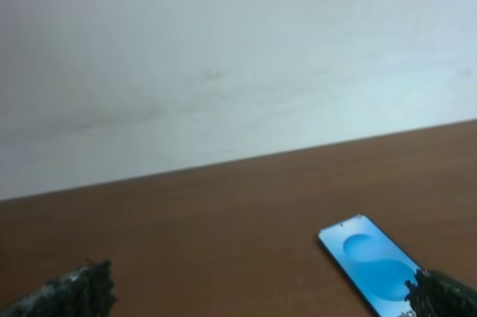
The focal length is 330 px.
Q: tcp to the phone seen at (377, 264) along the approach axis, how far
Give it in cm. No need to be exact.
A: Looks like 22 cm.
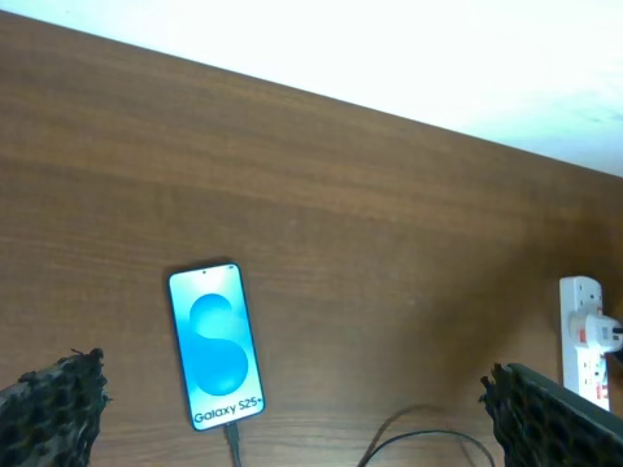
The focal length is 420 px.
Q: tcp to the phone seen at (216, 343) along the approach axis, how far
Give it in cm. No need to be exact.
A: Looks like 27 cm.
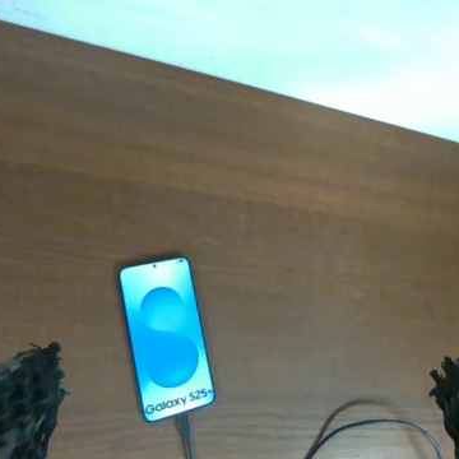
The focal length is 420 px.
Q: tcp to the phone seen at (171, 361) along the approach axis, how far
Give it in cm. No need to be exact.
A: Looks like 25 cm.
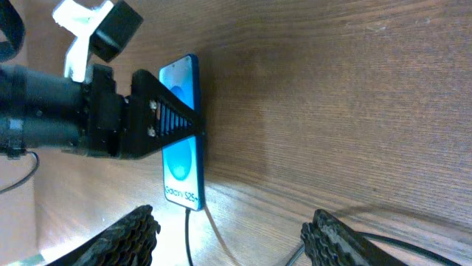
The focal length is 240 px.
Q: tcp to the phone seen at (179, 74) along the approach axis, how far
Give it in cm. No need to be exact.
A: Looks like 18 cm.
